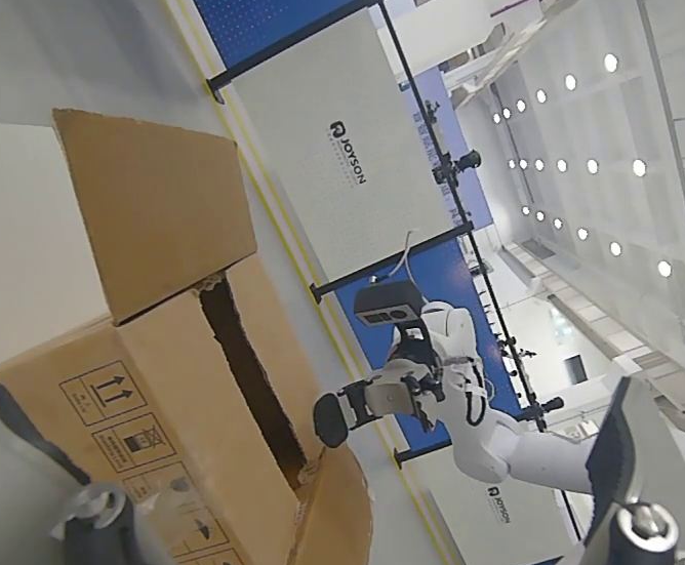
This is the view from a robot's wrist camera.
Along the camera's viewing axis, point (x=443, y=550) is 3.63 meters out.
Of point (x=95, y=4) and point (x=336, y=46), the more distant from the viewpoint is point (x=336, y=46).
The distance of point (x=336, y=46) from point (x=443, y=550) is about 3.62 meters.
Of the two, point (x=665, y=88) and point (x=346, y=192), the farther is point (x=665, y=88).
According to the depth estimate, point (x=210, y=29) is 3.12 meters from the camera.
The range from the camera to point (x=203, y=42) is 3.15 meters.
